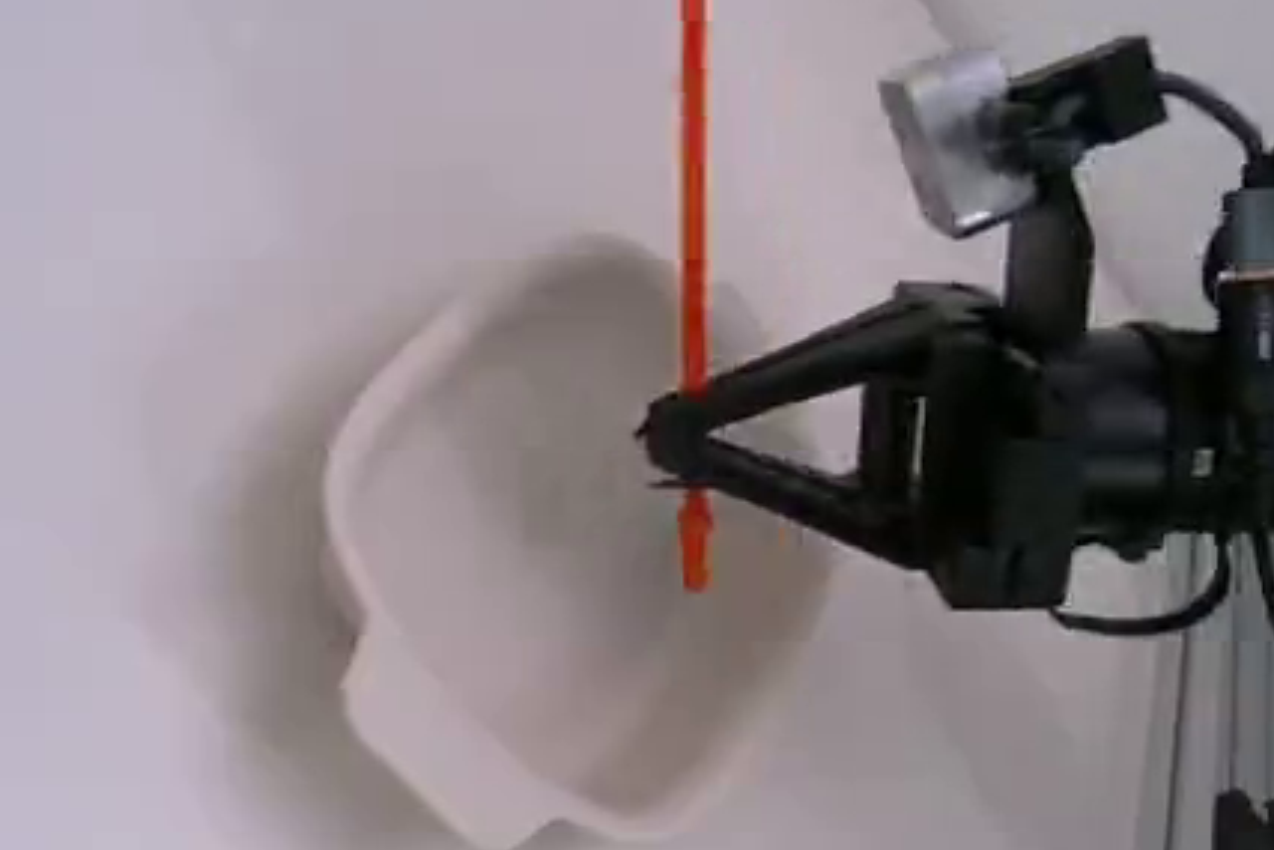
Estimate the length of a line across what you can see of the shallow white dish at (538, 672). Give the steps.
Physical size: about 14.9 cm
Edge pixels: (424, 333), (686, 822)
Apparent size = sqrt((686 - 424)^2 + (822 - 333)^2) = 555 px
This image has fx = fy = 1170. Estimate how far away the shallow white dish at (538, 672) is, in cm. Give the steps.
Depth = focal length * physical size / apparent size = 1170 * 14.9 / 555 = 31.4 cm
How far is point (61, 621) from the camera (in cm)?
25.4
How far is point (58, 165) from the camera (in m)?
0.296
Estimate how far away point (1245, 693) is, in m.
0.674
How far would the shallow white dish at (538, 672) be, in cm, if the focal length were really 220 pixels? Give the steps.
Depth = focal length * physical size / apparent size = 220 * 14.9 / 555 = 5.9 cm
